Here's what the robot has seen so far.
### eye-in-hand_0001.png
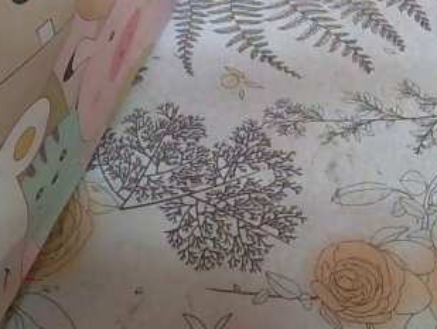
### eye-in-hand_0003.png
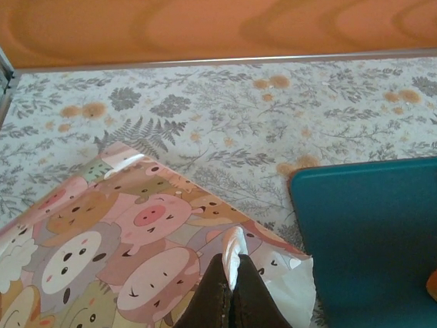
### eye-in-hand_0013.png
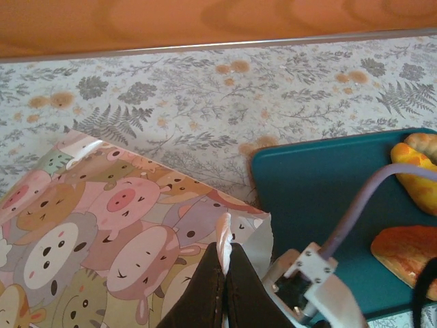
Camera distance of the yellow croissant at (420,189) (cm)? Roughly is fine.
41 cm

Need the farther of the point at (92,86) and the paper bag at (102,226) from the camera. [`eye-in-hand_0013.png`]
The point at (92,86)

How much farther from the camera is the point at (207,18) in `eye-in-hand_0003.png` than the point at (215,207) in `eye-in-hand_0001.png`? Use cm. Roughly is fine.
40 cm

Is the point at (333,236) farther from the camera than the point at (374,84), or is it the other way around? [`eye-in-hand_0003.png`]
The point at (374,84)

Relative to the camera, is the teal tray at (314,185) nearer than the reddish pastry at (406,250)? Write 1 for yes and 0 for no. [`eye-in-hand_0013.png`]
0

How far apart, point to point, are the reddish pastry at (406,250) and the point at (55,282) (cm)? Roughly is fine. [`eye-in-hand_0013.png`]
41 cm

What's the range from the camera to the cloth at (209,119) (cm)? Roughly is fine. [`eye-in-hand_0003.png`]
53 cm

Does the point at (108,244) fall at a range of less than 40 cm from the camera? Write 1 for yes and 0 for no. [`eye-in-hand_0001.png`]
1

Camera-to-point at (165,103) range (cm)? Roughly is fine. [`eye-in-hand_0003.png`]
55 cm

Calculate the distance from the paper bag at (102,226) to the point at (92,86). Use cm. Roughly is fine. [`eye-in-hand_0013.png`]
37 cm

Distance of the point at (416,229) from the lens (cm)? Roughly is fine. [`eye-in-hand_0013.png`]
37 cm

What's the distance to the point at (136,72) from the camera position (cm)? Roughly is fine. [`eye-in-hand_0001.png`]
22 cm

